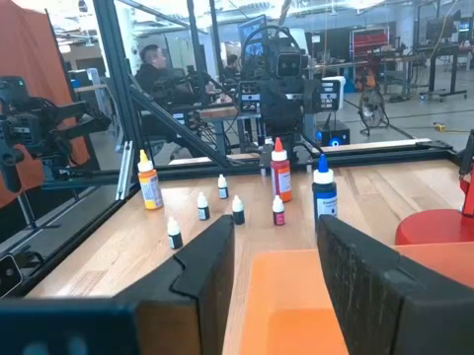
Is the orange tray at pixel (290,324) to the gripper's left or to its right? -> Right.
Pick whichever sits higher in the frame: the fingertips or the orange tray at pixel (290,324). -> The fingertips.
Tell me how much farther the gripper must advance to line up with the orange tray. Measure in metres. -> Roughly 0.153 metres.
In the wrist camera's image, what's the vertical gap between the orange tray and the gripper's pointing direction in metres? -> 0.195 metres down.
